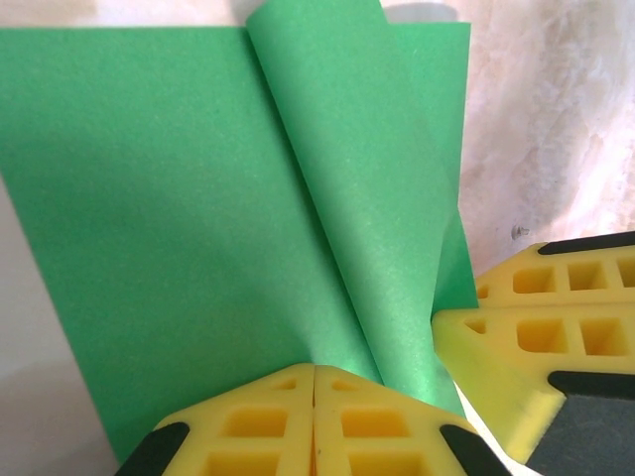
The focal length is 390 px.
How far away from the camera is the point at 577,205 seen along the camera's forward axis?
0.182 meters

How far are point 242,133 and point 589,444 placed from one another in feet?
0.280

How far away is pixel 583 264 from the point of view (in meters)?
0.095

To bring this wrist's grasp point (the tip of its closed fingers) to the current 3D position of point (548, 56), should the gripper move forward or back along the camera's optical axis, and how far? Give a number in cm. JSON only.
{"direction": "forward", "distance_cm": 3.4}

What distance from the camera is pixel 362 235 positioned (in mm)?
76

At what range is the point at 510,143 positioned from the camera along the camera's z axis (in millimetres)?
127

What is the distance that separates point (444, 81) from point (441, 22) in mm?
13

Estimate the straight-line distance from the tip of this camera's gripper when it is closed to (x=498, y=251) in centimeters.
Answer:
8.8

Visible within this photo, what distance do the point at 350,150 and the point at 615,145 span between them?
19.6 cm

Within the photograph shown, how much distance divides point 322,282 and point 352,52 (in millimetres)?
46

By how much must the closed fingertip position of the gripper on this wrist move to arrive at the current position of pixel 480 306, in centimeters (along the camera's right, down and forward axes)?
(4.1, -1.8, 0.2)

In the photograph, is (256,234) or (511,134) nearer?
(256,234)

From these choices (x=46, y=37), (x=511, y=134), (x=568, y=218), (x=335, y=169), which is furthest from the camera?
(x=568, y=218)

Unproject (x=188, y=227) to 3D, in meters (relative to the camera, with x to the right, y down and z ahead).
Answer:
(-0.020, -0.002, 0.064)

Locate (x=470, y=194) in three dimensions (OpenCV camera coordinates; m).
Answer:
(0.049, -0.014, 0.119)

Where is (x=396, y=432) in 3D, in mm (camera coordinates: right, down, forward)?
(16, 35, 71)

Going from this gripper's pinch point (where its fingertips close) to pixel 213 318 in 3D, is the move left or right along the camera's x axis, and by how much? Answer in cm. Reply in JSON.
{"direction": "left", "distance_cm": 1.9}

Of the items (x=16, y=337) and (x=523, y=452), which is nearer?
(x=16, y=337)

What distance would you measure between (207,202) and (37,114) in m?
0.026

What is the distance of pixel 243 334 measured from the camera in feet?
0.251

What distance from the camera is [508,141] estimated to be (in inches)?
4.95

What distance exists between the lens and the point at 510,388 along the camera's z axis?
0.076 metres

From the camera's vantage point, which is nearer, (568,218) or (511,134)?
(511,134)

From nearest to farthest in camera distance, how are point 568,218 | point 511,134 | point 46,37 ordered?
point 46,37 < point 511,134 < point 568,218

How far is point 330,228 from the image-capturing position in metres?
0.078

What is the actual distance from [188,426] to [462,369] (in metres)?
0.061

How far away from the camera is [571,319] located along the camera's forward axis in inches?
3.20
